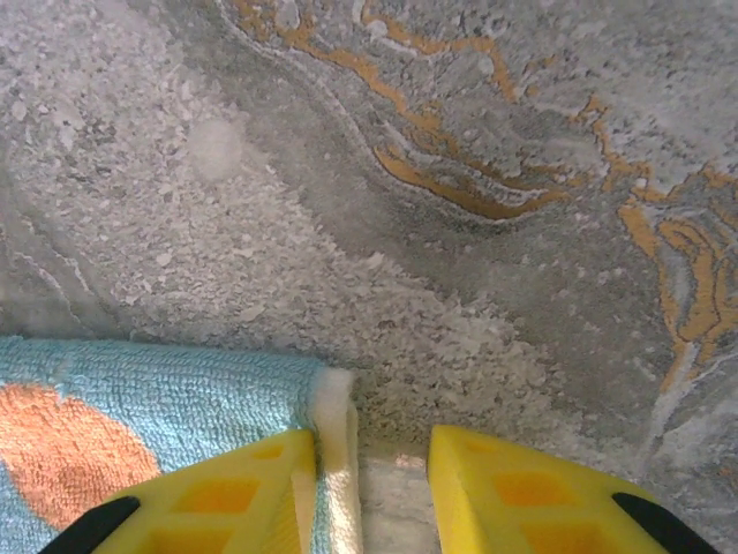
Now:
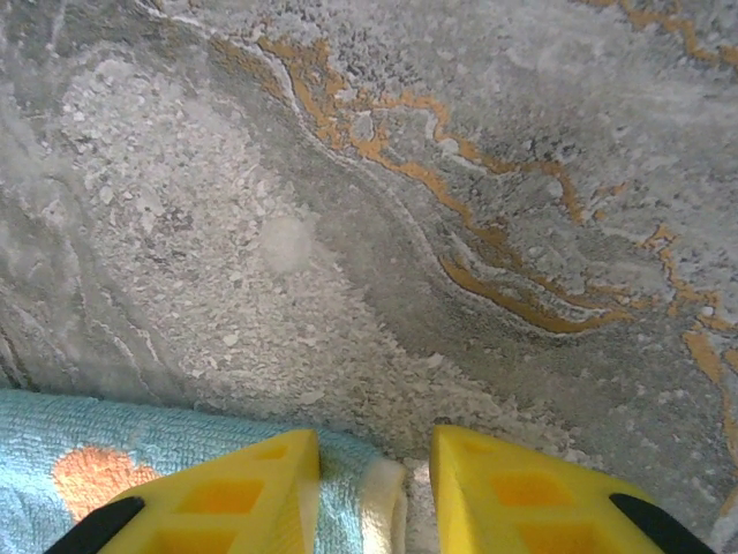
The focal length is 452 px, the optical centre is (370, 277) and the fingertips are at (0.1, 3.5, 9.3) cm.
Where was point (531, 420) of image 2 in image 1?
[475, 315]
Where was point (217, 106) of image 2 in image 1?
[133, 2]
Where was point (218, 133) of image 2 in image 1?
[136, 32]
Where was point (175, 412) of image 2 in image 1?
[107, 343]
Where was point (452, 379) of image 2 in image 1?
[394, 278]
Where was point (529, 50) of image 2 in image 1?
out of view
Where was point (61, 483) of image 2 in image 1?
out of view
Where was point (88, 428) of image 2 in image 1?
[10, 364]
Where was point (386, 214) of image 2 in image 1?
[317, 107]
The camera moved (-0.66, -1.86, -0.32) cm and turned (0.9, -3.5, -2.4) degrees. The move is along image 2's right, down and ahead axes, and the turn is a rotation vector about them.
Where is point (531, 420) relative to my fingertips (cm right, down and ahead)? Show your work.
Same point in image 1: (475, 315)
Lens distortion: small
With the camera's turn undone = (475, 315) rotated by (-0.9, 3.5, 2.4) degrees = (503, 328)
Parallax in y = 328 − 420 = -92 px
Pixels from centre = 328 − 277 = 51 px
Depth = (focal length × move down − pixels from centre × move ahead) / parallax = (452 × (-1.86) − 51 × (-0.32)) / (-92) = (-840.72 − (-16.32)) / (-92) = -824.4 / (-92) = 9.0 cm
Right of the camera = (x − centre x) × depth / focal length = (531 − 370) × 9.0 / 452 = 3.2 cm
Down from the camera = (y − centre y) × depth / focal length = (420 − 277) × 9.0 / 452 = 2.8 cm
From the fingertips = (right, down, depth) − fingertips = (3.2, 2.8, 9.0) − (0.1, 3.5, 9.3) = (3.1, -0.7, -0.3) cm
Between the fingers? maybe
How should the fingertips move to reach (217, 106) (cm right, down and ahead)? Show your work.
Same point in image 1: (133, 2)
Lens distortion: small
With the camera's turn undone = (133, 2) rotated by (-0.9, 3.5, 2.4) degrees = (180, 11)
Parallax in y = 11 − 106 = -95 px
Pixels from centre = 11 − 277 = -266 px
Depth = (focal length × move down − pixels from centre × move ahead) / parallax = (452 × (-1.86) − (-266) × (-0.32)) / (-95) = (-840.72 − 85.12) / (-95) = -925.84 / (-95) = 9.7 cm
Right of the camera = (x − centre x) × depth / focal length = (217 − 370) × 9.7 / 452 = -3.3 cm
Down from the camera = (y − centre y) × depth / focal length = (106 − 277) × 9.7 / 452 = -3.7 cm
From the fingertips = (right, down, depth) − fingertips = (-3.3, -3.7, 9.7) − (0.1, 3.5, 9.3) = (-3.4, -7.2, 0.4) cm
Between the fingers? no
